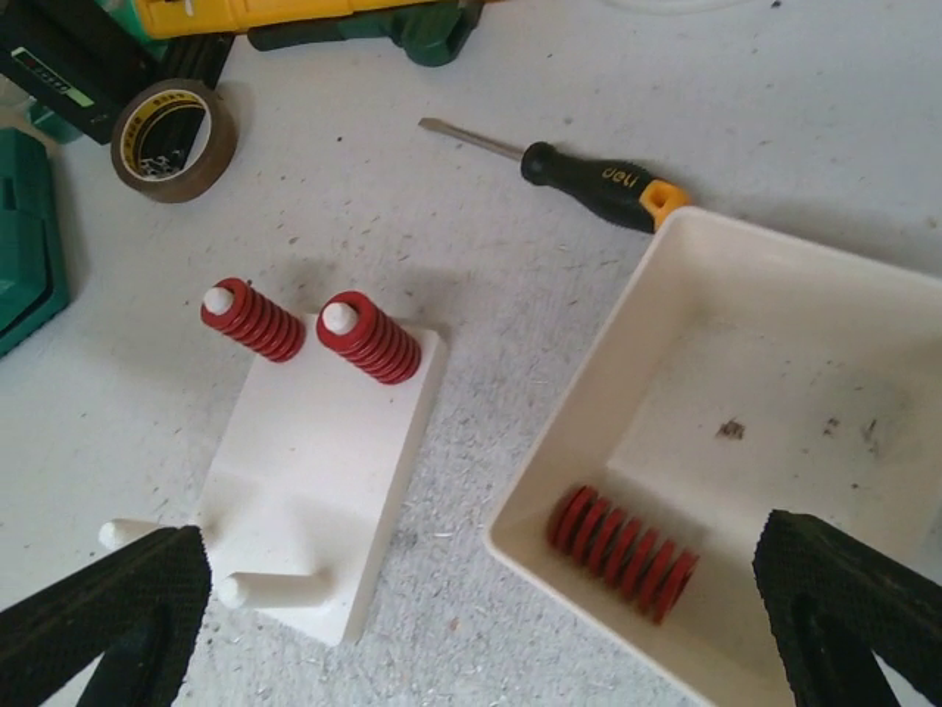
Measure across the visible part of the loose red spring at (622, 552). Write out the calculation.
Physical size ≈ 5.5 cm
Edge pixels: (556, 508), (682, 592)
Apparent size = √((682 − 556)² + (592 − 508)²) = 151 px
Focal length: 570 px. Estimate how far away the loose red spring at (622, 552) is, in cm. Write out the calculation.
Distance from the camera = focal length × physical size / apparent size = 570 × 5.5 / 151 = 20.8 cm
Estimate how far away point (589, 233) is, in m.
0.30
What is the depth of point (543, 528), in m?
0.23
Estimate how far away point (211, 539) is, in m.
0.31
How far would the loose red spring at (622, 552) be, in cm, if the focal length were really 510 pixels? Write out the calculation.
Distance from the camera = focal length × physical size / apparent size = 510 × 5.5 / 151 = 18.6 cm
